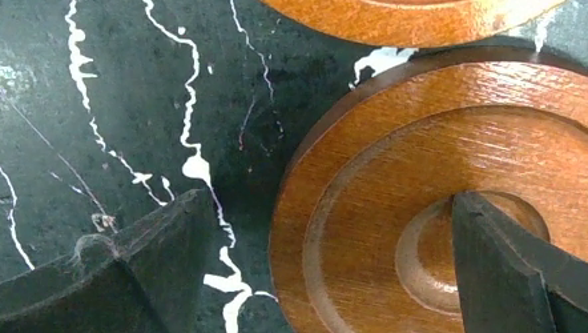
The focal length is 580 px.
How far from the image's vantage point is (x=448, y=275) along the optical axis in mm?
152

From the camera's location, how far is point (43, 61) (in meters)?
0.143

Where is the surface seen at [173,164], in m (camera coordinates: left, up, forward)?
(0.031, 0.001, 0.154)

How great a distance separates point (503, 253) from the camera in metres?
0.098

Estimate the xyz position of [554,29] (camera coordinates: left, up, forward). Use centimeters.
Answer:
(-6.1, 3.2, 12.8)

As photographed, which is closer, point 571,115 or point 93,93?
point 571,115

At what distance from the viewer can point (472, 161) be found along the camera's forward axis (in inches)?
5.28

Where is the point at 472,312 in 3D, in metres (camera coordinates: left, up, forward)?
(-0.039, -0.031, 0.123)

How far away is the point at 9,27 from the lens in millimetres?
139

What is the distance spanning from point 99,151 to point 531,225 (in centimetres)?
11.3

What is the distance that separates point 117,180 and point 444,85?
89mm

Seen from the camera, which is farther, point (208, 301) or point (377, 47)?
point (208, 301)

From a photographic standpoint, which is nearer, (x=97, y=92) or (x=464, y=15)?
(x=464, y=15)

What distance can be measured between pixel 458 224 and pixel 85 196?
0.098 m

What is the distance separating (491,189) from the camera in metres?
0.138

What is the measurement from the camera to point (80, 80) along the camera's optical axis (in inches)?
5.69

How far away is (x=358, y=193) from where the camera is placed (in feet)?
0.460

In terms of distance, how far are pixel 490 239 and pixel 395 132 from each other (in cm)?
3.6

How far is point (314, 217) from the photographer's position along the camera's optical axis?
14.0 centimetres

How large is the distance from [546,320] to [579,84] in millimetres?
62

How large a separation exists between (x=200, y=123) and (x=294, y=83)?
26 mm

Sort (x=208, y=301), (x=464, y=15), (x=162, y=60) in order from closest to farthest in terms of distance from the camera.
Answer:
1. (x=464, y=15)
2. (x=162, y=60)
3. (x=208, y=301)

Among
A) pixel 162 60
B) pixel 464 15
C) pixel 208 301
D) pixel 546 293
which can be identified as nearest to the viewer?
pixel 546 293
